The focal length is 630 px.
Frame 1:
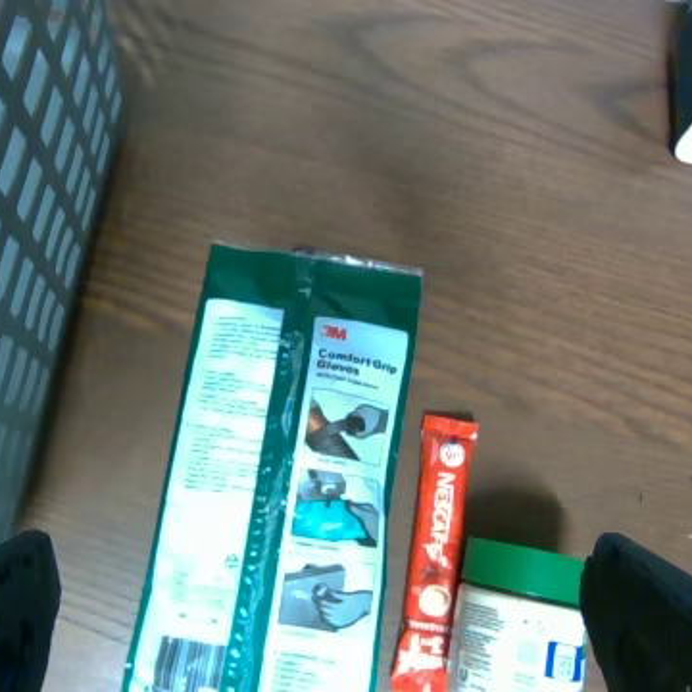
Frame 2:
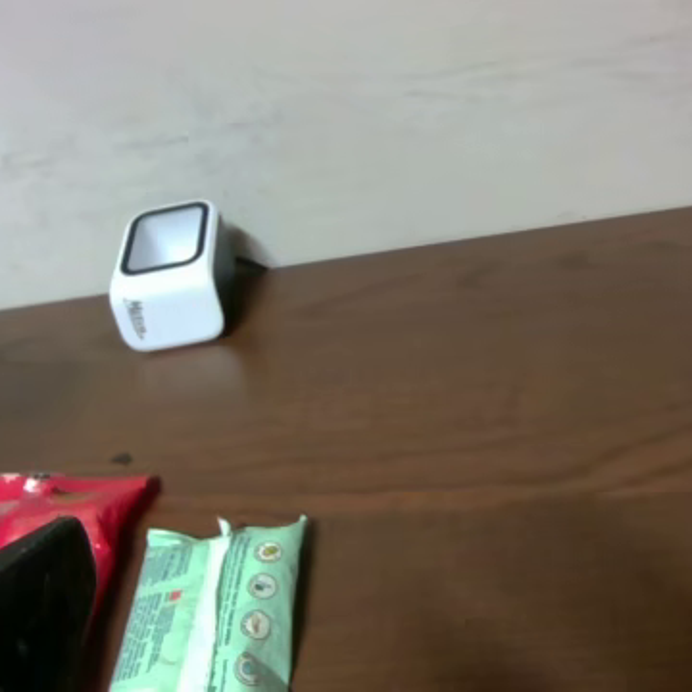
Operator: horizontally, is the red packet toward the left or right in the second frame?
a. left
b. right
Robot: a.
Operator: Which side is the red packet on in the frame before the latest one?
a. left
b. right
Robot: b.
